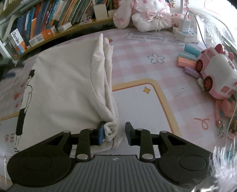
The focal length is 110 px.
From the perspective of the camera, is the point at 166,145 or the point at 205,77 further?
the point at 205,77

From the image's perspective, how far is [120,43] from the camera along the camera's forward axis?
1.016 ft

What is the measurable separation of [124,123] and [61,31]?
0.48 meters

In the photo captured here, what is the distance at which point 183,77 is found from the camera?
20.5 centimetres

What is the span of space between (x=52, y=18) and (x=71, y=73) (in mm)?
426

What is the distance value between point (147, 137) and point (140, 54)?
24.2cm

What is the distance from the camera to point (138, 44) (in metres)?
0.29

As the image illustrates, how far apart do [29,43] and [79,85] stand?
0.49 metres

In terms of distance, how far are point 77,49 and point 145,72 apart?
186 mm

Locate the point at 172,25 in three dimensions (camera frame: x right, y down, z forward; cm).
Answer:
(21.8, -27.5, 30.8)

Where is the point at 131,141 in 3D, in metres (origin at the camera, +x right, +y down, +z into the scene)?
(0.015, 0.038, 0.092)

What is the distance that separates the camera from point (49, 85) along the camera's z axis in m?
0.20

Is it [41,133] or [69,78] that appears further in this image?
[69,78]

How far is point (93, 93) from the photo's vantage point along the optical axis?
0.527ft

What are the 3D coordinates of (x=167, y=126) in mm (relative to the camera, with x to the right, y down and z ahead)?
(84, 44, 158)

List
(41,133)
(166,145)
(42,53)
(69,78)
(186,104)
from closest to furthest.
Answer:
(166,145) → (41,133) → (186,104) → (69,78) → (42,53)

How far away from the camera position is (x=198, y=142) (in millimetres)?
131

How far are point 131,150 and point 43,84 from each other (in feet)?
0.78

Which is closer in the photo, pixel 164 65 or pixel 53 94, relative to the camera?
pixel 53 94

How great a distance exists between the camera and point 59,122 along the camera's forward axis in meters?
0.15

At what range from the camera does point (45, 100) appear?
0.18m

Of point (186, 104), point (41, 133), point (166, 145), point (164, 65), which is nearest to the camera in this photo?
point (166, 145)

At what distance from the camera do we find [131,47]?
28.8 centimetres
